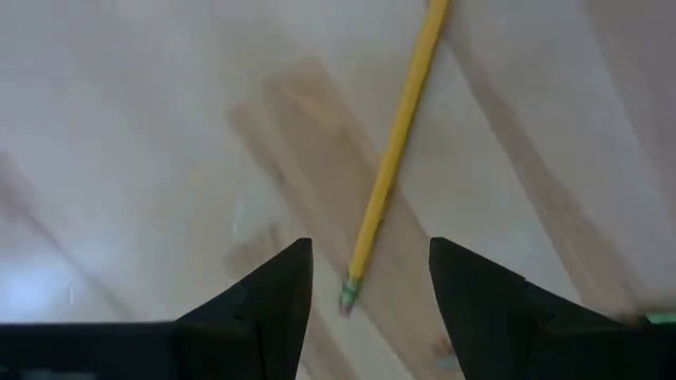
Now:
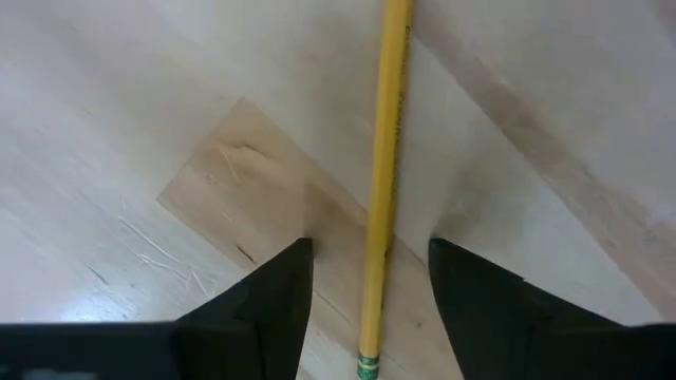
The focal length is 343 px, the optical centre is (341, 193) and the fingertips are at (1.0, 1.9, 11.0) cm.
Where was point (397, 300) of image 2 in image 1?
[387, 240]
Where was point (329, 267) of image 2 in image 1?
[339, 197]
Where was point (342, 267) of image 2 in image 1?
[349, 196]
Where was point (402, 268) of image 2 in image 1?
[397, 214]
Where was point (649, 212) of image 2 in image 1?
[580, 209]
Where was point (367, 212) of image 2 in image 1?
[379, 160]
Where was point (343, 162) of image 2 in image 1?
[371, 118]
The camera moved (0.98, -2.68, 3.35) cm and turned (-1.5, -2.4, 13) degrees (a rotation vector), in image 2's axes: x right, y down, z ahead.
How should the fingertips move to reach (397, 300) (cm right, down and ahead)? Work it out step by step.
Same point in image 1: (387, 240)
Lens distortion: small
Corrected for the turn = (387, 240) rotated by (1.5, 2.4, -13) degrees = (410, 218)
Shift in y = 218 - 300 = -82 px
Pixels from centre = 218 - 193 = 25 px
Depth = (focal length * move down - pixels from centre * move ahead) / shift = (343 * (-2.68) - 25 * 3.35) / (-82) = (-919.24 - 83.75) / (-82) = -1002.99 / (-82) = 12.2 cm
Right of the camera = (x - centre x) * depth / focal length = (397 - 341) * 12.2 / 343 = 2.0 cm
Down from the camera = (y - centre y) * depth / focal length = (300 - 193) * 12.2 / 343 = 3.8 cm
From the fingertips = (right, down, depth) - fingertips = (2.0, 3.8, 12.2) - (1.0, 1.9, 11.0) = (1.0, 1.9, 1.2) cm
Is that point where the fingertips would close? no
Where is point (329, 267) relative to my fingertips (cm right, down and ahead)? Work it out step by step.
Same point in image 1: (339, 197)
Lens distortion: small
Corrected for the turn = (339, 197) rotated by (1.5, 2.4, -13) degrees = (353, 187)
Shift in y = 187 - 267 = -80 px
Pixels from centre = 187 - 193 = -6 px
Depth = (focal length * move down - pixels from centre * move ahead) / shift = (343 * (-2.68) - (-6) * 3.35) / (-80) = (-919.24 - (-20.1)) / (-80) = -899.14 / (-80) = 11.2 cm
Right of the camera = (x - centre x) * depth / focal length = (329 - 341) * 11.2 / 343 = -0.4 cm
Down from the camera = (y - centre y) * depth / focal length = (267 - 193) * 11.2 / 343 = 2.4 cm
From the fingertips = (right, down, depth) - fingertips = (-0.4, 2.4, 11.2) - (1.0, 1.9, 11.0) = (-1.4, 0.5, 0.2) cm
Is that point where the fingertips would close? yes
